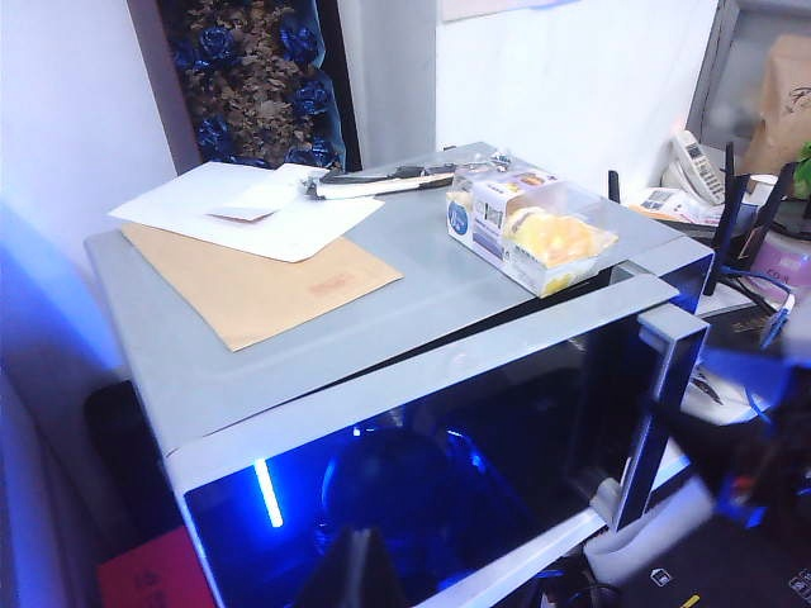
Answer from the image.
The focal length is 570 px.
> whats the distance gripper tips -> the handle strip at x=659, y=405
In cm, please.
40.3
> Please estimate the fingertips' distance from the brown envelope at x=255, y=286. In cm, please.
36.6
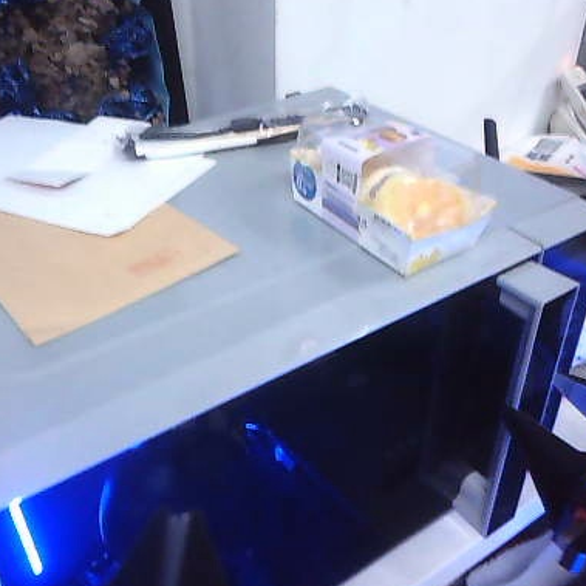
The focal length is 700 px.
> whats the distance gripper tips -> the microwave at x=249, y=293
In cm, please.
33.2
